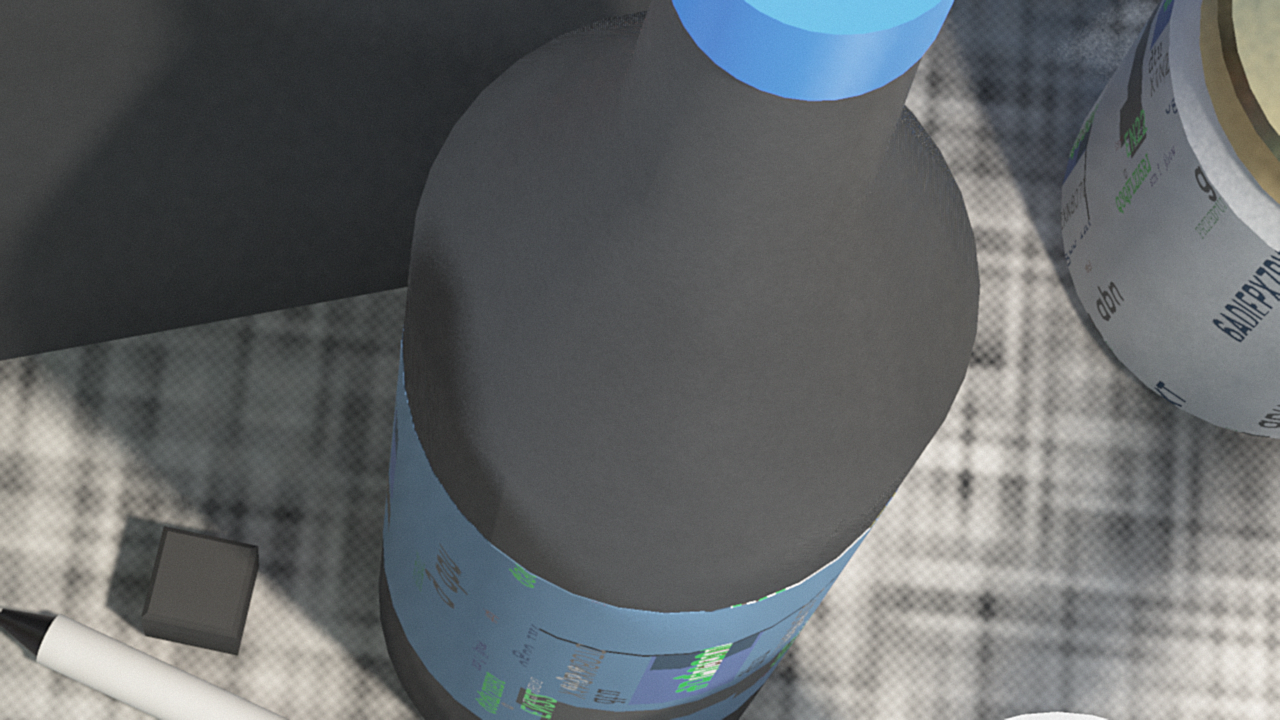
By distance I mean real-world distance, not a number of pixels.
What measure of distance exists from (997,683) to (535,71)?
229 millimetres

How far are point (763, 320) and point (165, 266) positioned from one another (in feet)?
0.72

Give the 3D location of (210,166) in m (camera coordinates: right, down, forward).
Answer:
(-0.071, -0.032, 0.528)

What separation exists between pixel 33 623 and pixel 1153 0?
0.839ft

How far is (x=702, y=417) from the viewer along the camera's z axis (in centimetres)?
39.0

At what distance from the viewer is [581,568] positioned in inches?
16.89

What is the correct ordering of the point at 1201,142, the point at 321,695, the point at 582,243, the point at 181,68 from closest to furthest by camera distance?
the point at 582,243 < the point at 181,68 < the point at 1201,142 < the point at 321,695

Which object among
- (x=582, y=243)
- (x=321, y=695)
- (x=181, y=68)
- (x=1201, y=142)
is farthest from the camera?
(x=321, y=695)

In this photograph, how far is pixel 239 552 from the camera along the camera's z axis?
0.58 meters

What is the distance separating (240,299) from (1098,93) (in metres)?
0.18

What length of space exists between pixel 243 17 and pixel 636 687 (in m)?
0.12

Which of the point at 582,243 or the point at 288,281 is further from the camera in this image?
the point at 288,281

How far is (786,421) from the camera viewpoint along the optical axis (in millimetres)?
392

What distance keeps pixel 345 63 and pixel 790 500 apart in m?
0.13

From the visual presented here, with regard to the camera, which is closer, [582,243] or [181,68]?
[582,243]

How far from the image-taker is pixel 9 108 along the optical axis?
486 mm

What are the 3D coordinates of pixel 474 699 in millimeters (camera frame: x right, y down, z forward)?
(-28, 57, 539)

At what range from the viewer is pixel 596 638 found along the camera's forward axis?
46.4cm

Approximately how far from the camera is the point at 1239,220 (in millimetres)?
539

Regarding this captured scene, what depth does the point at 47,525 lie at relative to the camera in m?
0.59

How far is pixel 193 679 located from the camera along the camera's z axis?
1.895ft

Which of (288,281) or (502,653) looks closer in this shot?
(502,653)

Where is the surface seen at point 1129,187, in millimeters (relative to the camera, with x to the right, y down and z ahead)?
(89, -31, 576)
